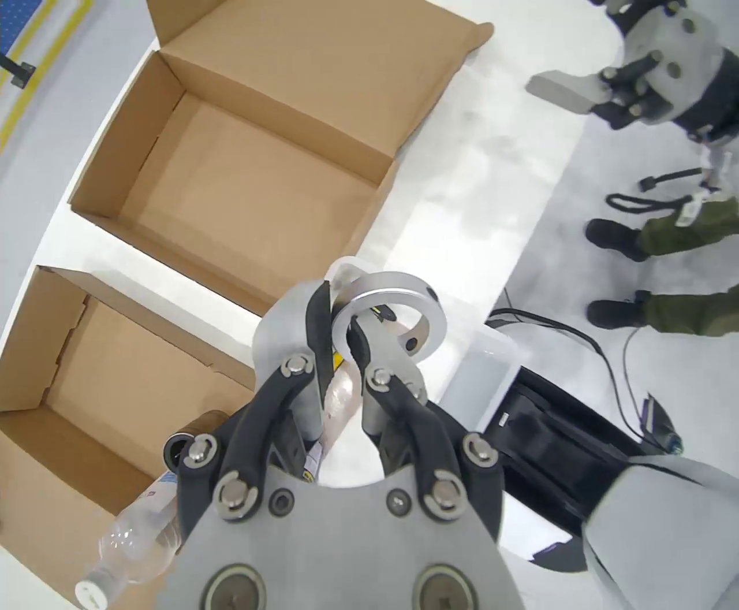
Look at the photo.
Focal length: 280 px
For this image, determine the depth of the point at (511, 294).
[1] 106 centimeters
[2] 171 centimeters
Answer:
1
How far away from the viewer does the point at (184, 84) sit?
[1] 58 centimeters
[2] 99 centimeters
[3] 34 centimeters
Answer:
3
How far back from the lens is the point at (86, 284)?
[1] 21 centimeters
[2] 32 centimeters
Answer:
2
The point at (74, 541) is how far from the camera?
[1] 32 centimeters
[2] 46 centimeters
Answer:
1
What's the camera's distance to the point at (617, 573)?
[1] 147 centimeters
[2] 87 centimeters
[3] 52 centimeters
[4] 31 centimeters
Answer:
4
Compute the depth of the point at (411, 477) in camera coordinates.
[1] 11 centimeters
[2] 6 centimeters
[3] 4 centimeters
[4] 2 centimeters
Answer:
2
